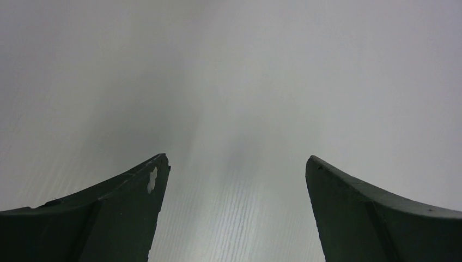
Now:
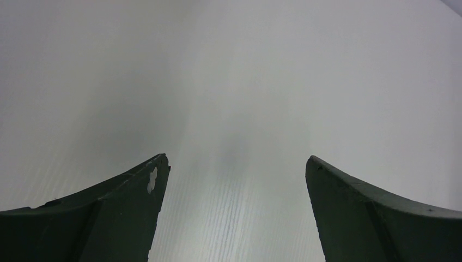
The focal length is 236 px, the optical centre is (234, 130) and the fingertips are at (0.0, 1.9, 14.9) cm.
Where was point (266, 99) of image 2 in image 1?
[277, 99]
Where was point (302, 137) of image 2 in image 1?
[311, 139]
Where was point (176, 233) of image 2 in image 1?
[189, 232]
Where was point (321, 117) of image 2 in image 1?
[331, 118]
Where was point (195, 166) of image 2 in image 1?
[206, 165]
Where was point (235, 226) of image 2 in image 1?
[248, 227]
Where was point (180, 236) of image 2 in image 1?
[192, 235]
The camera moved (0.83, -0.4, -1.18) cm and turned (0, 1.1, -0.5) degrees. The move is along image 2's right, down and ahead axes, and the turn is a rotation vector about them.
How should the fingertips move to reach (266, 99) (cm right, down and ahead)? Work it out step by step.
Match in image 1: (277, 99)
Lens distortion: small
Without the rotation = (277, 99) rotated by (0, -1.1, 0.5) degrees = (273, 99)
Disparity in x = 273 - 266 = 7 px, too small to triangulate
Depth ≈ 30.5 cm
Right of the camera = (x - centre x) × depth / focal length = (266 - 234) × 30.5 / 236 = 4.1 cm
Down from the camera = (y - centre y) × depth / focal length = (99 - 130) × 30.5 / 236 = -4.0 cm
From the fingertips = (right, down, depth) - fingertips = (4.1, -4.0, 30.5) - (0.0, 1.9, 14.9) = (4.1, -5.9, 15.6) cm
Would the fingertips close on that exact spot? no
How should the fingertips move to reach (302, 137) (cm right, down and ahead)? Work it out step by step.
Match in image 1: (311, 139)
Lens distortion: small
Without the rotation = (311, 139) rotated by (0, -1.1, 0.5) degrees = (306, 140)
Disparity in x = 306 - 302 = 4 px, too small to triangulate
Depth ≈ 31.7 cm
Right of the camera = (x - centre x) × depth / focal length = (302 - 234) × 31.7 / 236 = 9.1 cm
Down from the camera = (y - centre y) × depth / focal length = (137 - 130) × 31.7 / 236 = 0.9 cm
From the fingertips = (right, down, depth) - fingertips = (9.1, 0.9, 31.7) - (0.0, 1.9, 14.9) = (9.1, -1.0, 16.8) cm
Would the fingertips close on that exact spot? no
